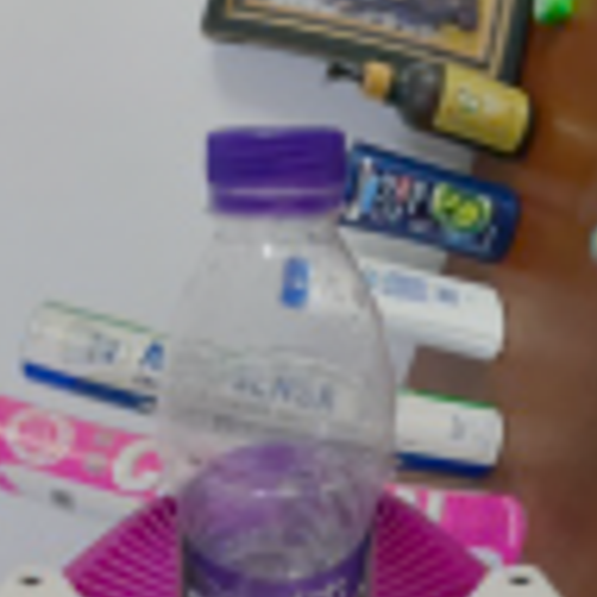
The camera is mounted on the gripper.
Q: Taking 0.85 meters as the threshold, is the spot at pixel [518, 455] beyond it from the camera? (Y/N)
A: N
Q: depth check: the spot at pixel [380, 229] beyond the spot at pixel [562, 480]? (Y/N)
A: Y
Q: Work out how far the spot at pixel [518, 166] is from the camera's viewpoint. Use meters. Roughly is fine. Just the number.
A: 0.50
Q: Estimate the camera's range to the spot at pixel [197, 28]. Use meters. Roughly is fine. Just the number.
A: 0.59
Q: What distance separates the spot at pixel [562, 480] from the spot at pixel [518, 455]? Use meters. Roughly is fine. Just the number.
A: 0.07
